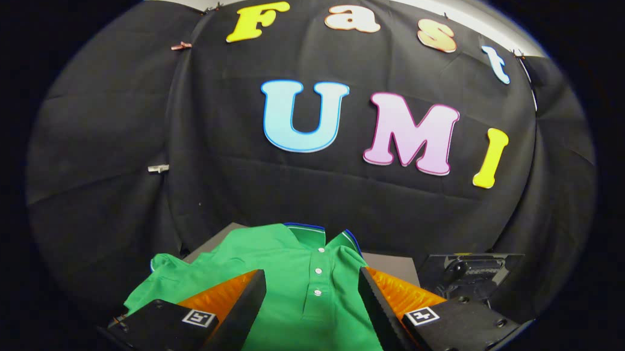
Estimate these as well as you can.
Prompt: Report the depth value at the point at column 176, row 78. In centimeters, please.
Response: 76.4 cm.

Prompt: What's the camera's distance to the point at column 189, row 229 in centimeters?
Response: 98.5 cm.

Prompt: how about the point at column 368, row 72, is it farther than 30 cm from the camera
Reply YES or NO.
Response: YES.

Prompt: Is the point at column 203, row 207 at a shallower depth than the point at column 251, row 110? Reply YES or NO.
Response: NO.

